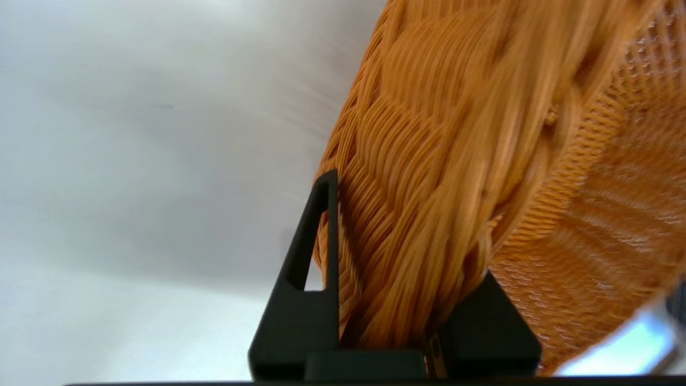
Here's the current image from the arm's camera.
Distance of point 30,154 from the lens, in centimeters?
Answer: 13.9cm from the camera.
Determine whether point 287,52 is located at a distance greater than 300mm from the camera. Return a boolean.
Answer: false
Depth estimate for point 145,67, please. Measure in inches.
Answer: About 5.6in.
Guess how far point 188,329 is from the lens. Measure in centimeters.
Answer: Its depth is about 21.5cm.
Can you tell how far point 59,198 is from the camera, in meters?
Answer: I'd estimate 0.151m.
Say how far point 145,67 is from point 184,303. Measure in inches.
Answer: Straight line: 5.2in.
